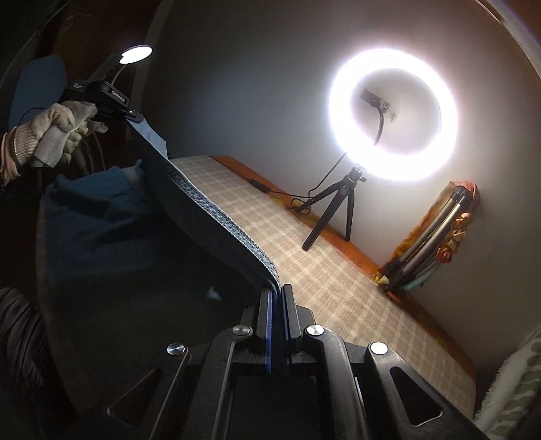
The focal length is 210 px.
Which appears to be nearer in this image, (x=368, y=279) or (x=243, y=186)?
(x=368, y=279)

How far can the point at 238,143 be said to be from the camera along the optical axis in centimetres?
63.5

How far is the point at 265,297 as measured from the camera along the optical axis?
0.334 ft

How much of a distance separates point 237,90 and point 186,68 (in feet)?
1.288

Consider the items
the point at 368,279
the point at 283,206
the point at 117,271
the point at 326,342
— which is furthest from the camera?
the point at 283,206

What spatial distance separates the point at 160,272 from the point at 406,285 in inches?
18.64

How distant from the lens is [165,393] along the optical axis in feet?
0.136

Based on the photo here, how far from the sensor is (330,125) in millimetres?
446

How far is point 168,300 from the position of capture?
232 millimetres

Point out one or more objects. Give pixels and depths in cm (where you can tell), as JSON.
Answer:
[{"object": "orange mattress", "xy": [358, 261], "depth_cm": 47.3}, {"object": "pants", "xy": [108, 237]}, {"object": "folded tripod", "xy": [436, 230], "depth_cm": 33.4}, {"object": "lit ring light", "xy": [394, 115]}, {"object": "checked bedspread", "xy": [338, 271], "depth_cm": 41.1}, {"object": "small tripod", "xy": [326, 217], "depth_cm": 41.6}]

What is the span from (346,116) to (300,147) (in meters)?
0.186

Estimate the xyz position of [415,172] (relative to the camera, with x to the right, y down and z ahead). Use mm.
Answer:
(306, -129, 353)

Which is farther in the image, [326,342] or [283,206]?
[283,206]

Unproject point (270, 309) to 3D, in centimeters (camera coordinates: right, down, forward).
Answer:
(-0.1, 3.5, 9.3)

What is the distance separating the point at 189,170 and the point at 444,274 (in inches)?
27.57

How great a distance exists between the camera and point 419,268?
365 millimetres

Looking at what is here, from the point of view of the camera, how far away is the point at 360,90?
0.325 meters

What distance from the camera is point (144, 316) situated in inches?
7.98
